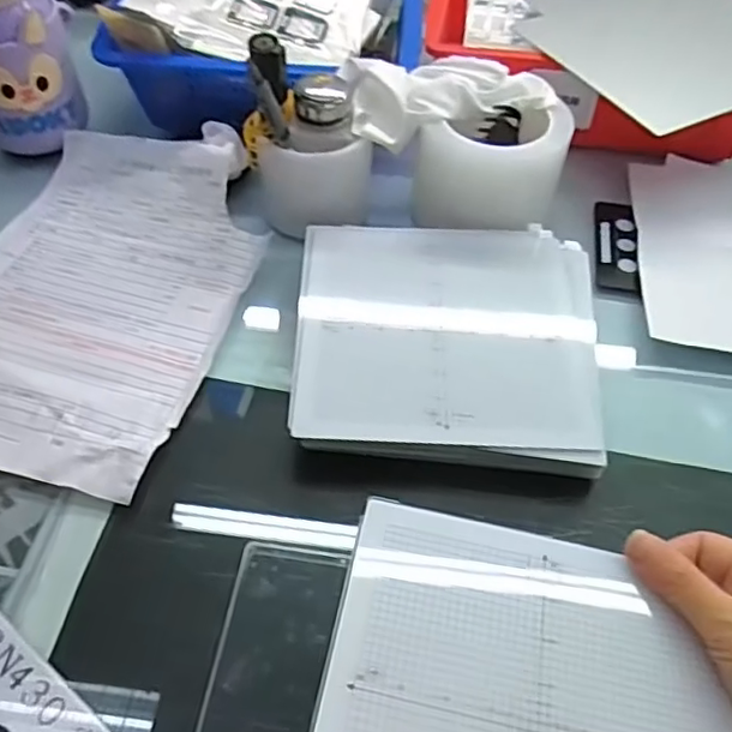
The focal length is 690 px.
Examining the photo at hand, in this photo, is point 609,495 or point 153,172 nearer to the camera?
point 609,495

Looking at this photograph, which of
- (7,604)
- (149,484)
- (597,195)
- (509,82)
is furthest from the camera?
(597,195)

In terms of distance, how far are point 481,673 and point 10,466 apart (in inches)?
11.41

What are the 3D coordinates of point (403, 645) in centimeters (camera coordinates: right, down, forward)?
(1.7, 12.3, 30.4)

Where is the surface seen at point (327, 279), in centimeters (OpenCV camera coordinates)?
(-2.7, -6.1, 48.0)

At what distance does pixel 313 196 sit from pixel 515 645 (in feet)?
1.148

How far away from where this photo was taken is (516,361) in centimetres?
43.3

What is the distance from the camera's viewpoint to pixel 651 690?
29.8 cm

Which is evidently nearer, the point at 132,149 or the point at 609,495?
the point at 609,495

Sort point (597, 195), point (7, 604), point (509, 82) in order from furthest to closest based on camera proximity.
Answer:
point (597, 195) → point (509, 82) → point (7, 604)

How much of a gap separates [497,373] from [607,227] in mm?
212

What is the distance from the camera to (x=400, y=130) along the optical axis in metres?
0.510

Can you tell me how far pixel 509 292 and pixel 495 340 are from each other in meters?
0.050

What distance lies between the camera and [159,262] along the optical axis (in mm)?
519

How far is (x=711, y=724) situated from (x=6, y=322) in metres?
0.477

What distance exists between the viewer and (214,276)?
504 mm

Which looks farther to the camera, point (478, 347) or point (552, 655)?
point (478, 347)

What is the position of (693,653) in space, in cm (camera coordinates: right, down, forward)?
(14.5, 12.7, 30.5)

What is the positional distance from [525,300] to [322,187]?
17.4 cm

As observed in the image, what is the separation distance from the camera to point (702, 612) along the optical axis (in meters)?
0.304

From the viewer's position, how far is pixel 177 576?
0.373 meters

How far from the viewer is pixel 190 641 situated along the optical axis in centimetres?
35.1

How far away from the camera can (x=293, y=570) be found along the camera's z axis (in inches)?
14.84
